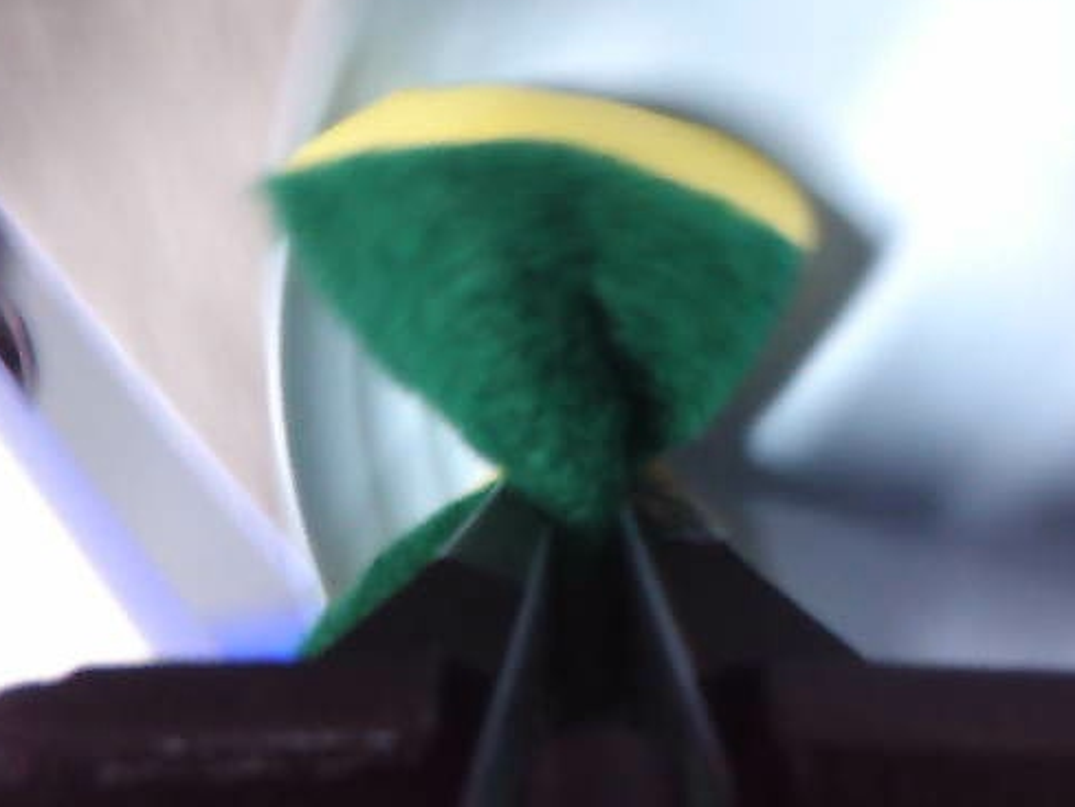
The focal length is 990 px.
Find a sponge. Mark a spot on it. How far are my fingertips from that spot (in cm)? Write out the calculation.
Where the fingertips would meet: at (584, 469), depth ≈ 13.4 cm
Sponge: at (570, 269), depth ≈ 12.9 cm
Forward = object depth − fingertip depth = 12.9 − 13.4 = -0.5 cm
Right of the fingertips ≈ -0.2 cm
Down from the fingertips ≈ -2.7 cm
Distance = √(forward² + right² + down²) = √((-0.5)² + (-0.2)² + (-2.7)²) = 2.8 cm
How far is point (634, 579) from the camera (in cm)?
9.7
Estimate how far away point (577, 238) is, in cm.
13.2
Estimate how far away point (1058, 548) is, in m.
0.144
